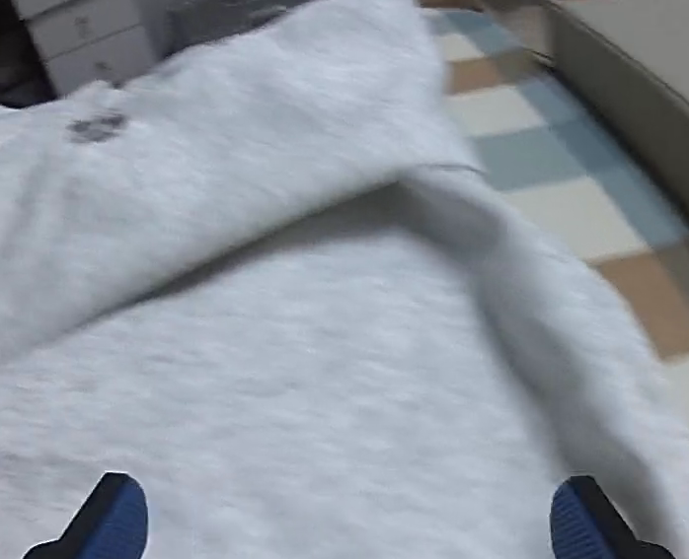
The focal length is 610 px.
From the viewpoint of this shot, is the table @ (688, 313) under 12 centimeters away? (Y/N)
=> N
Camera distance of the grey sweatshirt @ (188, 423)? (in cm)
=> ~23 centimeters
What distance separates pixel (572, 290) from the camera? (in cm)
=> ~20 centimeters
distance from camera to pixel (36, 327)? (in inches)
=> ~11 inches
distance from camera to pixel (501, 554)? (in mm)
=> ~170 millimeters
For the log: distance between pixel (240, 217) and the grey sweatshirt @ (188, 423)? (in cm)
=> ~10 centimeters
